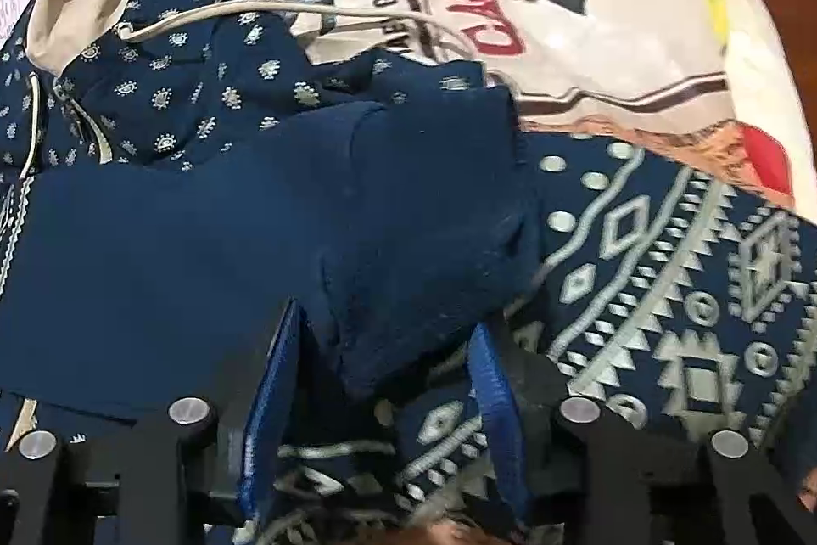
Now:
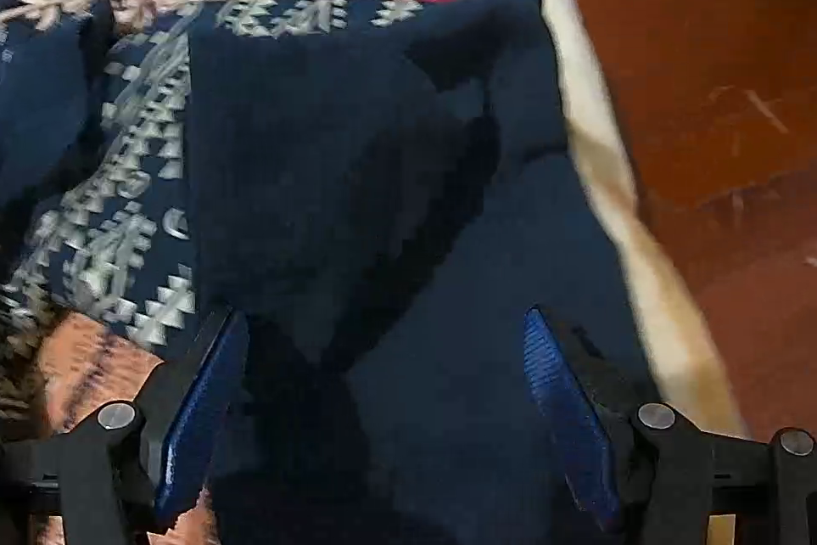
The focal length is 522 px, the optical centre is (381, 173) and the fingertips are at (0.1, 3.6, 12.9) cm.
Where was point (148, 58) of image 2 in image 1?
[596, 214]
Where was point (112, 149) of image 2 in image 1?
[566, 343]
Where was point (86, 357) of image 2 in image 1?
out of view
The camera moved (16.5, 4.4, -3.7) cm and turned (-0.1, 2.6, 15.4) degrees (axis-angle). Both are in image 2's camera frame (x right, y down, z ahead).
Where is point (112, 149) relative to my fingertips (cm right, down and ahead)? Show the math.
In image 1: (566, 343)
Lens distortion: too large to triangulate
Depth by eye ≈ 18.2 cm
Right of the camera ≈ -10.4 cm
Down from the camera ≈ -0.9 cm
Offset = (right, down, depth) − fingertips = (-10.4, -0.9, 18.2) − (0.1, 3.6, 12.9) = (-10.5, -4.5, 5.3) cm
Between the fingers? no
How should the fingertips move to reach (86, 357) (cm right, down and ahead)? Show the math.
In image 1: out of view, so can't triangulate
Depth by eye ≈ 16.0 cm
Right of the camera ≈ -10.8 cm
Down from the camera ≈ 6.7 cm
Offset = (right, down, depth) − fingertips = (-10.8, 6.7, 16.0) − (0.1, 3.6, 12.9) = (-10.9, 3.1, 3.1) cm
Between the fingers? no
